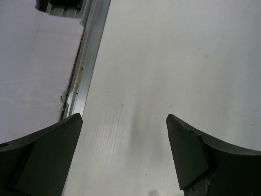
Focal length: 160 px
fingertips → the silver rail at (x=87, y=62) (millimeters) = 209
